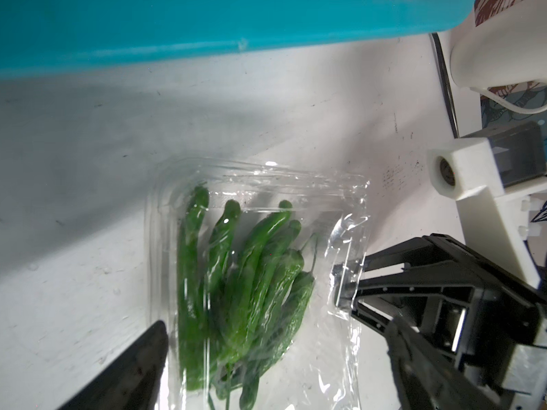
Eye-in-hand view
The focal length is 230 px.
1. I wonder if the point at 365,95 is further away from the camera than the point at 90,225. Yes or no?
yes
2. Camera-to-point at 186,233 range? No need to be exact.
0.14 m
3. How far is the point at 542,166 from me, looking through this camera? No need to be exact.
0.12 m
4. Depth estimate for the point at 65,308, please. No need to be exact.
0.12 m
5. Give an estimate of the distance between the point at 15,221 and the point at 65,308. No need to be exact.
0.05 m
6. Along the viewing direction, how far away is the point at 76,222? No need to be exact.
0.12 m
